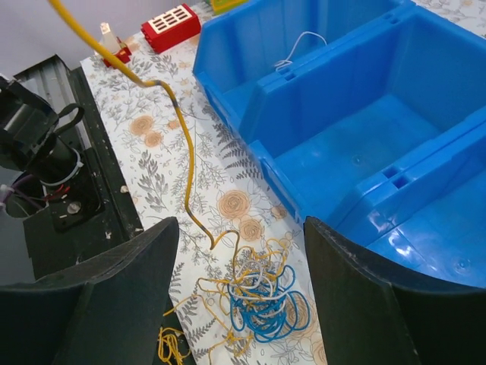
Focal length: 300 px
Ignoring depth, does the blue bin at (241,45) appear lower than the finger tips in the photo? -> No.
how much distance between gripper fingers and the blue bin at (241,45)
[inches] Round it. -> Distance is 14 inches.
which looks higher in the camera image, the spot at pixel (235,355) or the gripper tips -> The gripper tips are higher in the camera image.
